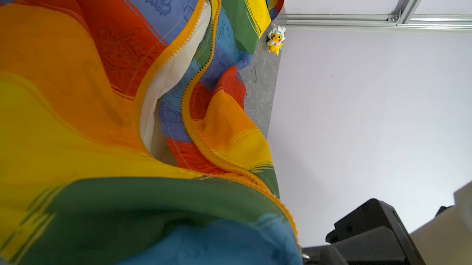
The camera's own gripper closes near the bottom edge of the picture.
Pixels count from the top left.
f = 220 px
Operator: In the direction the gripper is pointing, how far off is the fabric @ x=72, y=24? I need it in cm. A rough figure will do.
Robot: About 8 centimeters, forward only.
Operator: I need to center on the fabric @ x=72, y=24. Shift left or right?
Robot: Easy: left.
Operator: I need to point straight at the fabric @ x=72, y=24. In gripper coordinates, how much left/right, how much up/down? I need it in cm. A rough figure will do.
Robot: The gripper should go 11 centimeters left and 9 centimeters up.
